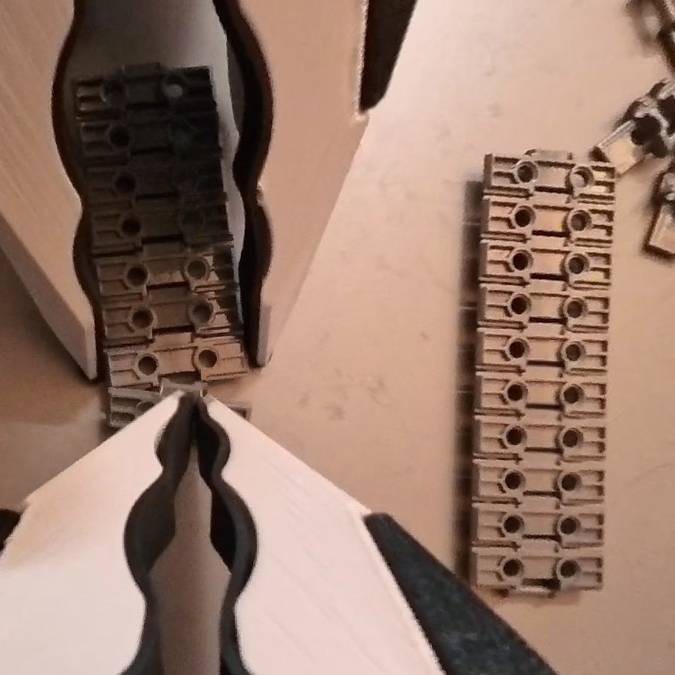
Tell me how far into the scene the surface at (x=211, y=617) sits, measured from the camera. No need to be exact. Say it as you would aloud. Fifteen centimetres
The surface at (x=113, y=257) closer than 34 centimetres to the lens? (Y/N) Y
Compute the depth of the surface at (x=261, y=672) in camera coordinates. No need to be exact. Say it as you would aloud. Six centimetres
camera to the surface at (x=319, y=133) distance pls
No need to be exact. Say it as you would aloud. Thirteen centimetres
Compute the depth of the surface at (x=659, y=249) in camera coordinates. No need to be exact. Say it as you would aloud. Twenty-one centimetres
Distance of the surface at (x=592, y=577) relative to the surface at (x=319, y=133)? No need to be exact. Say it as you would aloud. Fourteen centimetres
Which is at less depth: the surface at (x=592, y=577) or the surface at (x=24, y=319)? The surface at (x=24, y=319)
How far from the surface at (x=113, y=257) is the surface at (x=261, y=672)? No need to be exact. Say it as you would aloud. Twelve centimetres
